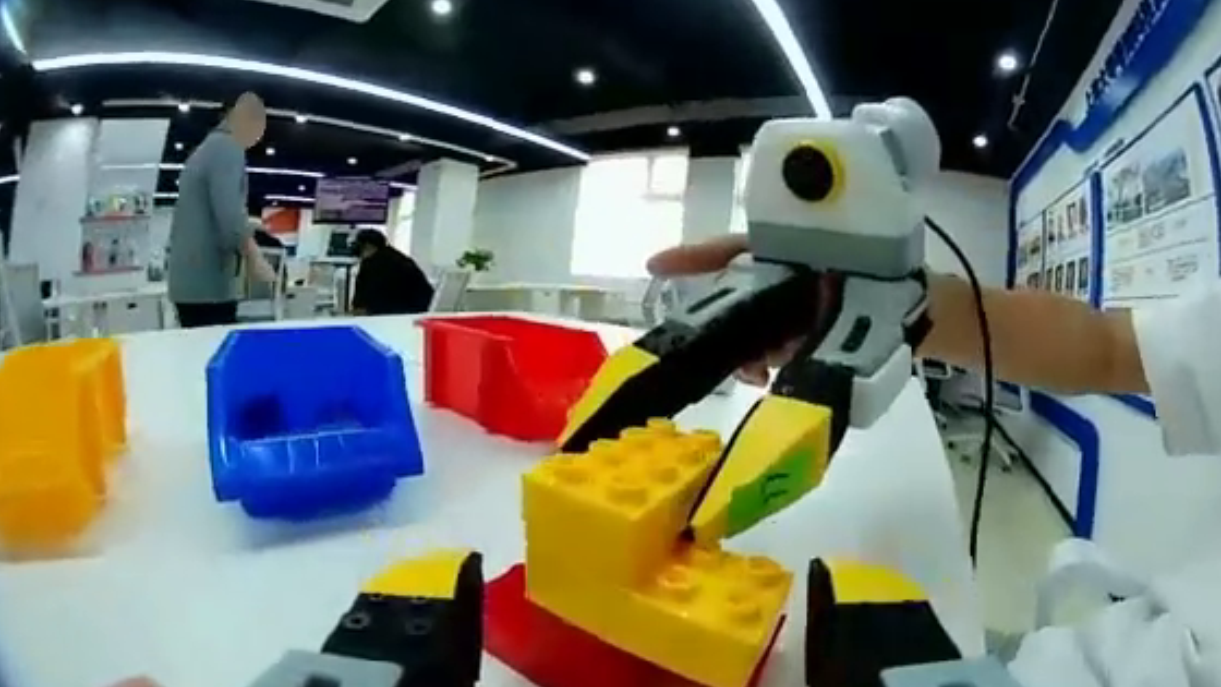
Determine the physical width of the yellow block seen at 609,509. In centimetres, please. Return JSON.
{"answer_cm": 3.8}
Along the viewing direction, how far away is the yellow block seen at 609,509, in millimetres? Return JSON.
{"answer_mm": 97}
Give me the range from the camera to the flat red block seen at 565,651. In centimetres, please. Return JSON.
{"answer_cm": 11.6}
